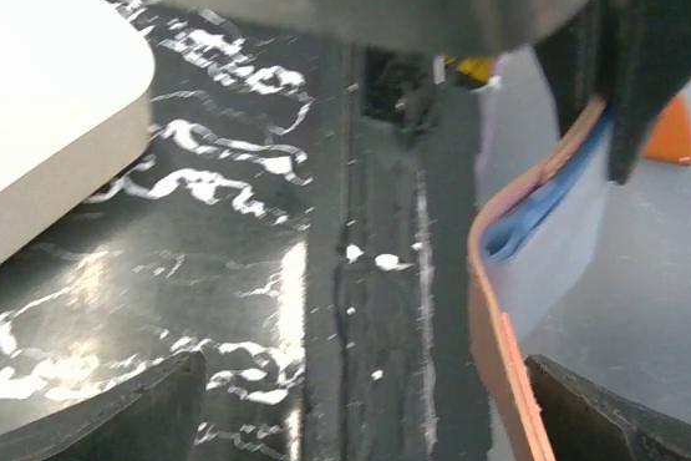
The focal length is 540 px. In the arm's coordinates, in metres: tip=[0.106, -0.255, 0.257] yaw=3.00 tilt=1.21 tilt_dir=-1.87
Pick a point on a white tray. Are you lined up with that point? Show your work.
White tray: pixel (3, 87)
Spot straight below the gripper: (232, 424)
Gap right in the image ≈ -0.169 m
Gap up in the image ≈ 0.211 m
Image right, in the arm's axes = (cos(yaw), sin(yaw)) = (cos(3.00), sin(3.00)) = (-0.990, 0.141)
Image up, in the arm's axes = (-sin(yaw), cos(yaw)) = (-0.141, -0.990)
Move = gap right × image right + gap up × image up = -0.169 × (-0.990, 0.141) + 0.211 × (-0.141, -0.990) = (0.138, -0.233) m
Goal = tip + move = (0.106, -0.255) + (0.138, -0.233) = (0.244, -0.488) m
Length of the move = √(0.138² + (-0.233)²) = 0.271 m
Lined up (within 0.02 m)? 0.271 ≥ 0.02, so no
